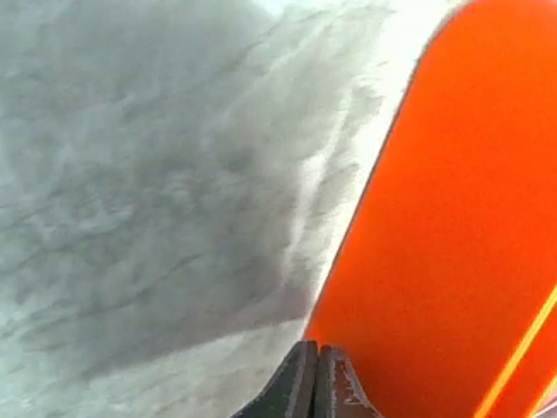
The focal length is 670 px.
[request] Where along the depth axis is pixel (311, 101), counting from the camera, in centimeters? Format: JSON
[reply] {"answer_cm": 12.9}
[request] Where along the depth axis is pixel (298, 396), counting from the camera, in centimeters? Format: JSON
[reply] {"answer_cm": 10.6}
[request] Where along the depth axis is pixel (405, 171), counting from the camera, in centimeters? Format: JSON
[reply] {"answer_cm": 13.4}
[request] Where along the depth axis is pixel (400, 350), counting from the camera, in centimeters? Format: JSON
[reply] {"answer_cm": 13.2}
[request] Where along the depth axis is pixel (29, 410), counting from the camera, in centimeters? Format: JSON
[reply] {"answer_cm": 13.9}
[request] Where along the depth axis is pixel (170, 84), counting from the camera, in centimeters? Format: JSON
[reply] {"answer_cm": 11.5}
